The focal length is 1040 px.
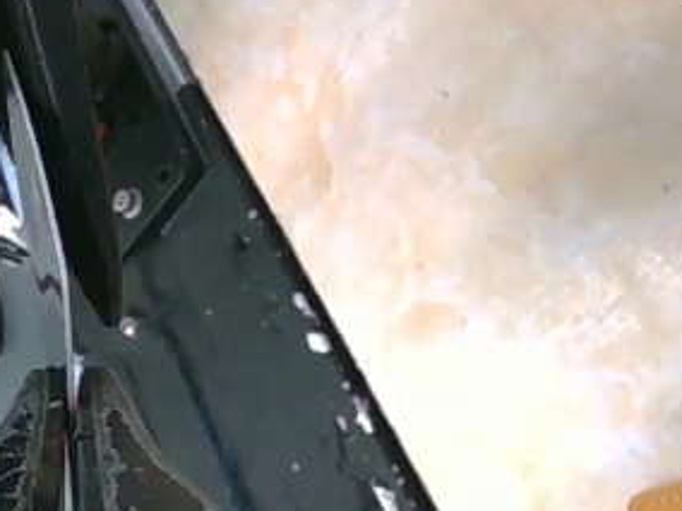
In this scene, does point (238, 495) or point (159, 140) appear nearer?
point (238, 495)

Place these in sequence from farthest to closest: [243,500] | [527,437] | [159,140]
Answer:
[159,140] > [243,500] > [527,437]

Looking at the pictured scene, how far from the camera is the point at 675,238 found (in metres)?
0.29

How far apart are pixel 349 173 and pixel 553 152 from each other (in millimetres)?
78

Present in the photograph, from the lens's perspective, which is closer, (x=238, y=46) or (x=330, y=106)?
(x=330, y=106)

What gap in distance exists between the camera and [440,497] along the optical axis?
1.058ft

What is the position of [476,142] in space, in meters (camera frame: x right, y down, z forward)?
(0.040, -0.035, 0.341)

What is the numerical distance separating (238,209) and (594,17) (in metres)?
0.15

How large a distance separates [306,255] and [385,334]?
0.160 feet

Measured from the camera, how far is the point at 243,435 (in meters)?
0.38

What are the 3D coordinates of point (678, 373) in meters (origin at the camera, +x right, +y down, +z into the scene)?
(0.081, 0.029, 0.285)

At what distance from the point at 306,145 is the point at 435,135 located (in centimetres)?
6.0

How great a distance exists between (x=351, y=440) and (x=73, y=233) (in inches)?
8.66

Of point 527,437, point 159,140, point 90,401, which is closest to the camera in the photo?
point 90,401

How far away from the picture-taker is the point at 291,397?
368 mm

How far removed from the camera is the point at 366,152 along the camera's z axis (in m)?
0.37

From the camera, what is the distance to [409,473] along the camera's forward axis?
13.12 inches

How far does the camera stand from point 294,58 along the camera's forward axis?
16.04 inches

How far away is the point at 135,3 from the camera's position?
48.2 centimetres

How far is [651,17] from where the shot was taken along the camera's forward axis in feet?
1.02

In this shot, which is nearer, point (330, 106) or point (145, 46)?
point (330, 106)

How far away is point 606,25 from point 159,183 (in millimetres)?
194

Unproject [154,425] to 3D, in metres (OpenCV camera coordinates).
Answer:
(-0.074, 0.068, 0.406)
